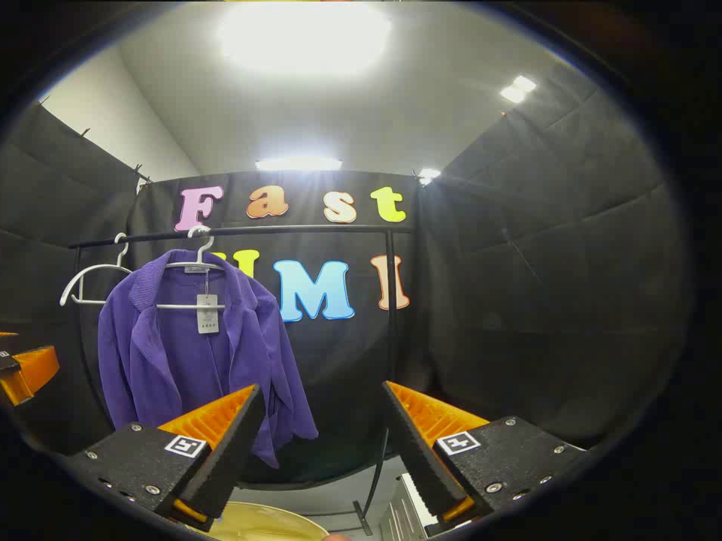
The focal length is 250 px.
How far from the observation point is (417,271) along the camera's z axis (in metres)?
1.22

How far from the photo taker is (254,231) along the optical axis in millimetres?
455

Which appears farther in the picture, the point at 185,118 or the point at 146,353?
the point at 185,118

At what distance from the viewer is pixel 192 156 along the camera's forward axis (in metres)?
2.10

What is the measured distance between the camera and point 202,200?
1.06 metres

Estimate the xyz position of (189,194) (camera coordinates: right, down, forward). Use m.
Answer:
(-0.943, -0.506, 1.047)

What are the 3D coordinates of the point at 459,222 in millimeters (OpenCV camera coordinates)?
(466, -252, 1041)

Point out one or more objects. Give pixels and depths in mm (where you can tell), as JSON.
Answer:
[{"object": "jacket", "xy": [177, 353], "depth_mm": 353}, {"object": "empty white hanger", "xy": [91, 285]}]

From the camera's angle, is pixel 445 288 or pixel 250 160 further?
pixel 250 160

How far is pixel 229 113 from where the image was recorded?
161.3 cm

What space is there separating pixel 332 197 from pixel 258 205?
40.4 cm

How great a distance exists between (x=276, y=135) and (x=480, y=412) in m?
3.01

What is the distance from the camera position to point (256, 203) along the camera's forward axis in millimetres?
1140

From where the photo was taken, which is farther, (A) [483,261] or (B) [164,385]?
(A) [483,261]

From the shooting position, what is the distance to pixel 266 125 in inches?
75.71

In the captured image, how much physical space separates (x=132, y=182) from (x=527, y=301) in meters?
2.08

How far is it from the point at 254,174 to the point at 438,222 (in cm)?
106.1

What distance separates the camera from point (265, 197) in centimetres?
116.3
